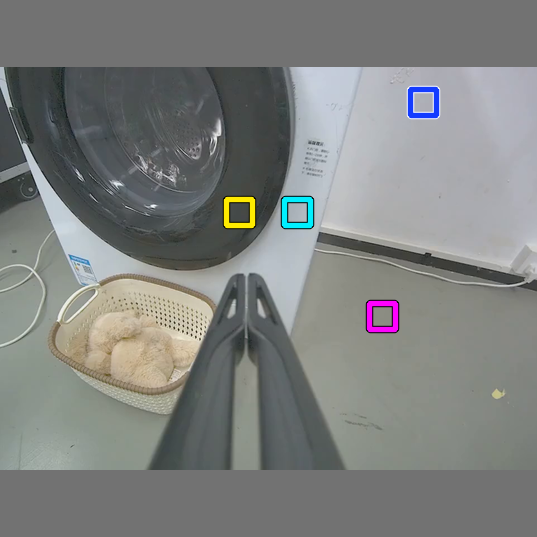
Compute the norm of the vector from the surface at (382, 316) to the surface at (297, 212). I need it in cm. Approximately 53.7 cm.
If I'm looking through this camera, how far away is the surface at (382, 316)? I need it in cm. Approximately 83.1 cm.
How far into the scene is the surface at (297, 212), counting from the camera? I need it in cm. Approximately 43.5 cm.
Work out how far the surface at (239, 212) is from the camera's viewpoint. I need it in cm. Approximately 41.8 cm.
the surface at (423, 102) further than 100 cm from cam Nope.
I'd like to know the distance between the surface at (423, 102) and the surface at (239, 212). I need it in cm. Approximately 67.0 cm.
